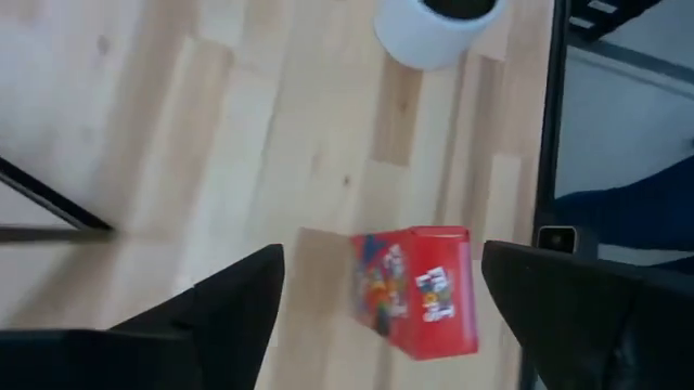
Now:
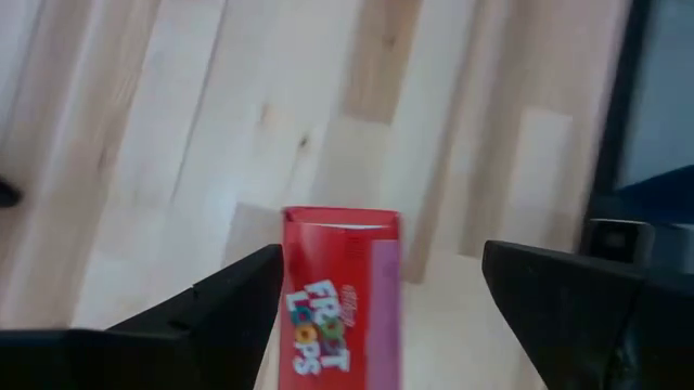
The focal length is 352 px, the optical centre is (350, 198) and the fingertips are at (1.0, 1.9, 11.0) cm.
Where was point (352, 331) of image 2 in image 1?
[454, 294]
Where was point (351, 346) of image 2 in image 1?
[454, 303]
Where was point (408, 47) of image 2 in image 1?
[415, 113]
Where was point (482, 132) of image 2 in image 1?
[467, 171]
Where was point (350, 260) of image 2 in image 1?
[450, 255]
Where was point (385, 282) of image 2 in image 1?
[466, 269]
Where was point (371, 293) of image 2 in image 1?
[461, 273]
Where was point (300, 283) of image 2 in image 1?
[424, 269]
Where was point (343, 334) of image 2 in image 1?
[449, 297]
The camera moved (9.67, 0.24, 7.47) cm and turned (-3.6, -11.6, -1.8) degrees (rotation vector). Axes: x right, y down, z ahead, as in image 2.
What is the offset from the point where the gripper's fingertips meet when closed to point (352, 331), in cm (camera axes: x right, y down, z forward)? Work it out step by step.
Match in image 1: (454, 294)
Lens distortion: small
Corrected for the turn = (454, 294) rotated by (3.6, 11.6, 1.8) degrees = (532, 282)
Shift in x = 532 - 352 = 180 px
Pixels from centre = 532 - 350 = 182 px
Depth = (focal length × move right - pixels from centre × move ahead) / shift = (352 × 9.67 - 182 × 7.47) / 180 = (3403.84 - 1359.54) / 180 = 2044.3 / 180 = 11.4 cm
Right of the camera = (x - centre x) × depth / focal length = (352 - 350) × 11.4 / 352 = 0.1 cm
Down from the camera = (y - centre y) × depth / focal length = (331 - 198) × 11.4 / 352 = 4.3 cm
From the fingertips = (right, down, depth) - fingertips = (0.1, 4.3, 11.4) - (1.0, 1.9, 11.0) = (-0.9, 2.4, 0.4) cm
Between the fingers? no
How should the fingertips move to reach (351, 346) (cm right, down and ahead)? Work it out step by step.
Match in image 1: (454, 303)
Lens distortion: small
Corrected for the turn = (454, 303) rotated by (3.6, 11.6, 1.8) degrees = (532, 292)
Shift in x = 532 - 351 = 181 px
Pixels from centre = 532 - 350 = 182 px
Depth = (focal length × move right - pixels from centre × move ahead) / shift = (352 × 9.67 - 182 × 7.47) / 181 = (3403.84 - 1359.54) / 181 = 2044.3 / 181 = 11.3 cm
Right of the camera = (x - centre x) × depth / focal length = (351 - 350) × 11.3 / 352 = 0.0 cm
Down from the camera = (y - centre y) × depth / focal length = (346 - 198) × 11.3 / 352 = 4.8 cm
From the fingertips = (right, down, depth) - fingertips = (0.0, 4.8, 11.3) - (1.0, 1.9, 11.0) = (-1.0, 2.9, 0.3) cm
Between the fingers? no
